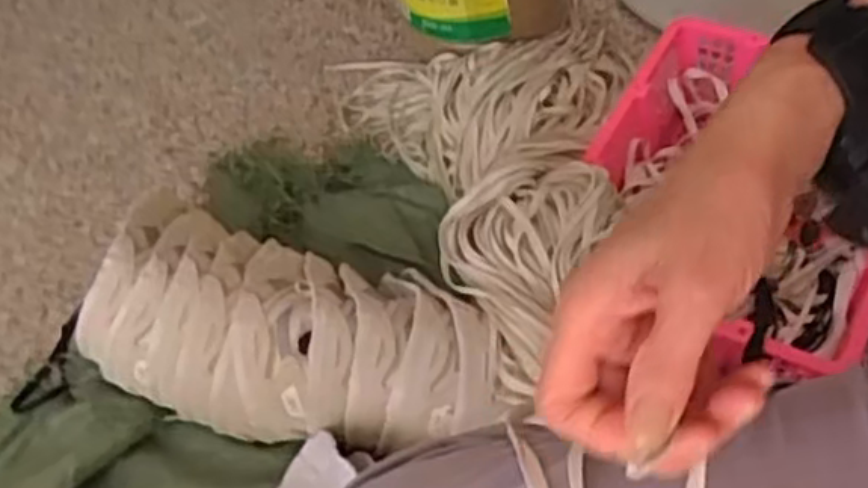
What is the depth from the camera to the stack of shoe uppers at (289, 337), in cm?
87.7
